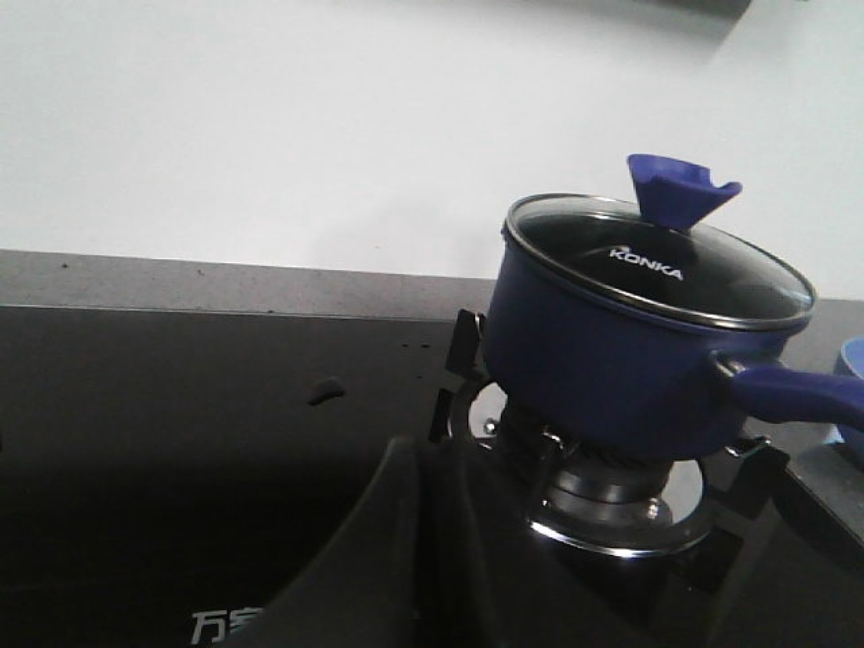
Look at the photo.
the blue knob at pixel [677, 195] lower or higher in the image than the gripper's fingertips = higher
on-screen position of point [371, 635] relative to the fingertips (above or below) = below
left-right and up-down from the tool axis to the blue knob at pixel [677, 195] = right by 0.125 m and up by 0.003 m
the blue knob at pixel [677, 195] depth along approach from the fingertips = 0.230 m
